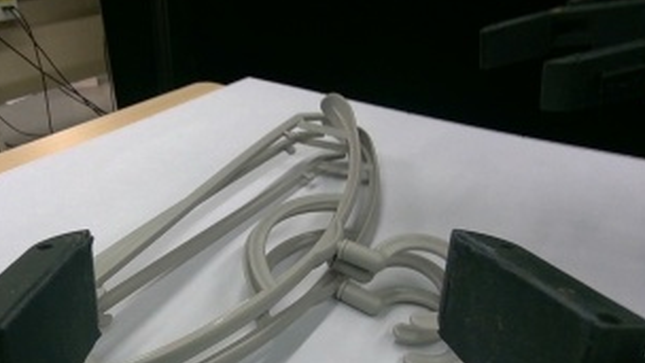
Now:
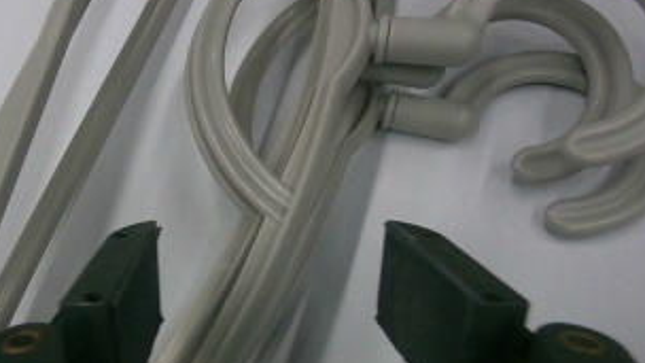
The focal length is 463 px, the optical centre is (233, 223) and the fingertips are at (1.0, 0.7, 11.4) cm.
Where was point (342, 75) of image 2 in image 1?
[319, 253]
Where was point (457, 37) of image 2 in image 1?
[374, 257]
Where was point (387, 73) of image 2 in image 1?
[343, 267]
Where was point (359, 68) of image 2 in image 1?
[328, 254]
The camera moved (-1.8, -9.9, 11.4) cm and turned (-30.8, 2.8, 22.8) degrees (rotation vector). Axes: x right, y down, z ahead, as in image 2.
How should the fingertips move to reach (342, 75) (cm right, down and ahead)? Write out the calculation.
In image 1: (319, 253)
Lens distortion: small
Without the rotation = (319, 253) rotated by (30.8, -2.8, -22.8) degrees = (257, -44)
Disparity in y = -44 - 75 = -119 px
Pixels from centre = -44 - 223 = -267 px
Depth = (focal length * move down - pixels from centre * move ahead) / disparity = (463 * (-9.9) - (-267) * 11.4) / (-119) = (-4583.7 - (-3043.8)) / (-119) = -1539.9 / (-119) = 12.9 cm
Right of the camera = (x - centre x) * depth / focal length = (342 - 233) * 12.9 / 463 = 3.0 cm
Down from the camera = (y - centre y) * depth / focal length = (75 - 223) * 12.9 / 463 = -4.1 cm
Offset = (right, down, depth) - fingertips = (3.0, -4.1, 12.9) - (1.0, 0.7, 11.4) = (2.0, -4.8, 1.5) cm
Is that point where the fingertips would close? no
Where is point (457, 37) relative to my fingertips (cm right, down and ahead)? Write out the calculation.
In image 1: (374, 257)
Lens distortion: small
Without the rotation = (374, 257) rotated by (30.8, -2.8, -22.8) degrees = (317, -65)
Disparity in x = 317 - 457 = -140 px
Pixels from centre = 317 - 233 = 84 px
Depth = (focal length * move right - pixels from centre * move ahead) / disparity = (463 * (-1.8) - 84 * 11.4) / (-140) = (-833.4 - 957.6) / (-140) = -1791 / (-140) = 12.8 cm
Right of the camera = (x - centre x) * depth / focal length = (457 - 233) * 12.8 / 463 = 6.2 cm
Down from the camera = (y - centre y) * depth / focal length = (37 - 223) * 12.8 / 463 = -5.1 cm
Offset = (right, down, depth) - fingertips = (6.2, -5.1, 12.8) - (1.0, 0.7, 11.4) = (5.2, -5.8, 1.4) cm
Is that point where the fingertips would close? no
